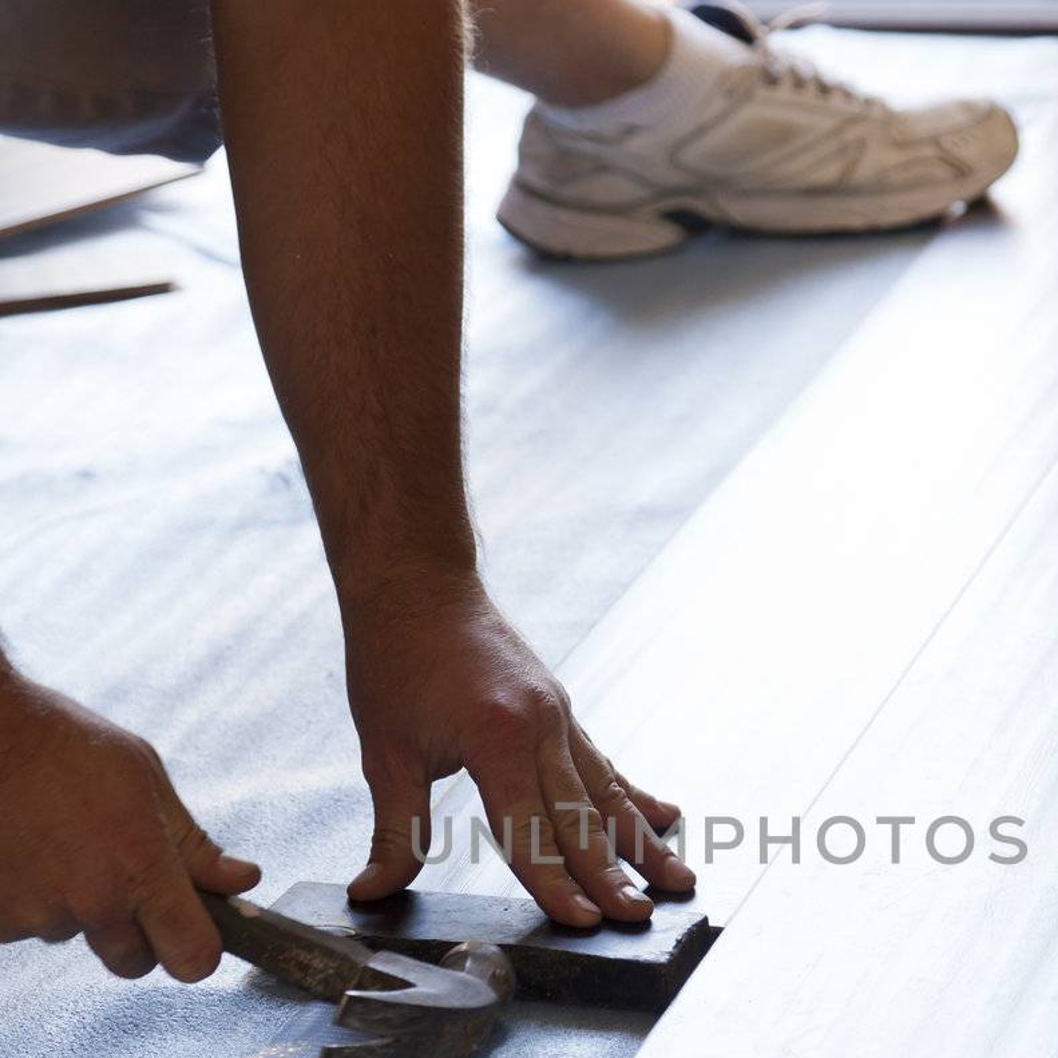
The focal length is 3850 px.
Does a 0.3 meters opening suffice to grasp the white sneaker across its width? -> Yes
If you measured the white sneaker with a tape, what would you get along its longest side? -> Looks like 0.29 meters.
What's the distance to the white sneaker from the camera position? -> About 2.19 meters.
